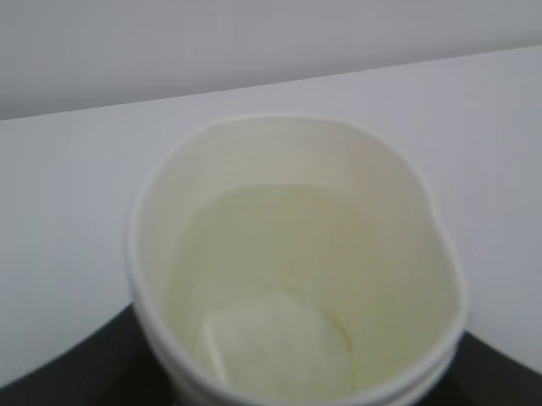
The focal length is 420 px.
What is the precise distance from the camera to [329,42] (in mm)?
380

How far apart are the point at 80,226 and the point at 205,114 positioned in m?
0.133

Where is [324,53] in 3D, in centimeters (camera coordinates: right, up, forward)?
(4.9, 12.5, 38.4)

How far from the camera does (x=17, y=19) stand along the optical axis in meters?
0.295

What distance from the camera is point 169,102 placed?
1.068ft

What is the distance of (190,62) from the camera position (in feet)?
1.150

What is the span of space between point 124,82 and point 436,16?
0.292 metres

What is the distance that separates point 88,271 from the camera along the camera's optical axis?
17.9cm

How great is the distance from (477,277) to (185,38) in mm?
276

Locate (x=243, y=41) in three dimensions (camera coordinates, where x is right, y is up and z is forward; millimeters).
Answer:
(-23, 125, 355)

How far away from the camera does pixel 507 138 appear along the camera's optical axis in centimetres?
27.3

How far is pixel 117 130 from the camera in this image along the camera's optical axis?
0.286 m

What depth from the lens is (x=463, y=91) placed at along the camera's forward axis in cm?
33.8

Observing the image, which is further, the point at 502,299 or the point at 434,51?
the point at 434,51

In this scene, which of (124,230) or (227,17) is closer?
(124,230)

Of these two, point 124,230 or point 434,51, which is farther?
point 434,51

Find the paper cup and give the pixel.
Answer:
(288, 271)
